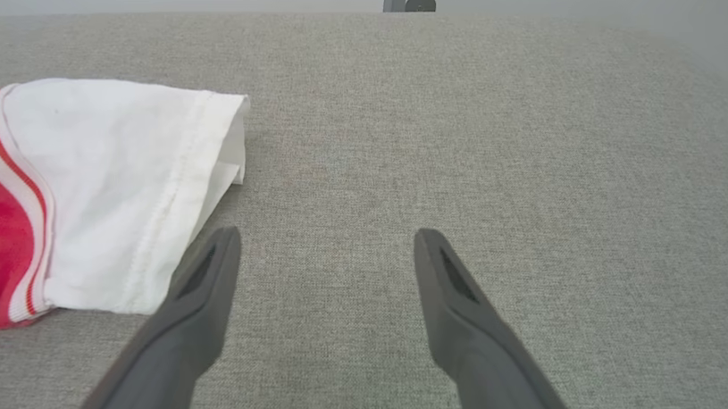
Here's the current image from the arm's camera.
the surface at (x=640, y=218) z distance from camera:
230 millimeters
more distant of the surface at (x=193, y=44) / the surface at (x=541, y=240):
the surface at (x=193, y=44)
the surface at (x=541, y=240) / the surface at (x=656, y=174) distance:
92 millimeters
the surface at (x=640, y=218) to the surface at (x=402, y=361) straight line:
145 millimeters
